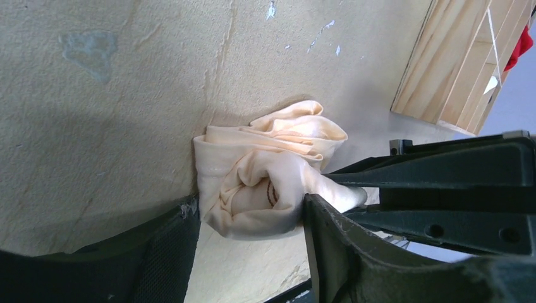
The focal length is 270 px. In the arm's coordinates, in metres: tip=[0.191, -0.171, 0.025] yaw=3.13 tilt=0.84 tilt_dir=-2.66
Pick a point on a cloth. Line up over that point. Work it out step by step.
Cloth: at (261, 160)
Where the gripper would land: (257, 199)
Gap right in the picture ~ 0.005 m
Gap up in the picture ~ 0.022 m
Picture right, in the arm's axes = (cos(yaw), sin(yaw)) = (cos(3.13), sin(3.13)) = (-1.000, 0.012)
Picture up, in the arm's axes = (-sin(yaw), cos(yaw)) = (-0.012, -1.000)
Move = gap right * picture right + gap up * picture up = 0.005 * (-1.000, 0.012) + 0.022 * (-0.012, -1.000) = (-0.005, -0.022) m
New position = tip + move = (0.191, -0.171) + (-0.005, -0.022) = (0.186, -0.193) m
Length of the move = sqrt((-0.005)**2 + (-0.022)**2) = 0.023 m
Lined up to begin with (within 0.02 m)? 0.023 >= 0.02, so no
